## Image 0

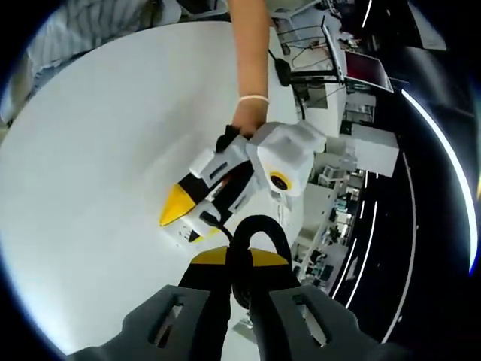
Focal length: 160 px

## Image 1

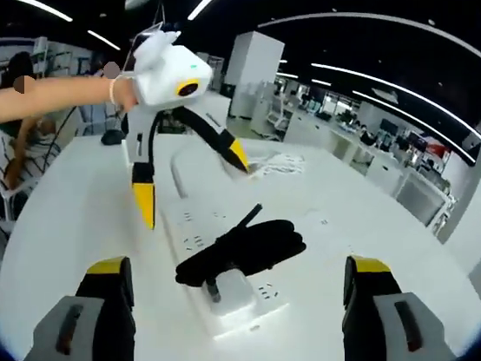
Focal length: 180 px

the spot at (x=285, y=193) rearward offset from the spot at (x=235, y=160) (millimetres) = 170
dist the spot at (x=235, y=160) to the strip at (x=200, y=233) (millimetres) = 115
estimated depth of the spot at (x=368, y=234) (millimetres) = 362
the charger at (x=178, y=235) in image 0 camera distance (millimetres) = 281
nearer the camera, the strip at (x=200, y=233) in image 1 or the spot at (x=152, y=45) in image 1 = spot at (x=152, y=45) in image 1
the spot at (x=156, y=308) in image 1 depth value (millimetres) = 151
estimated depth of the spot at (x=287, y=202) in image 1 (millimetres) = 404
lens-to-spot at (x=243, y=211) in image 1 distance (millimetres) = 342
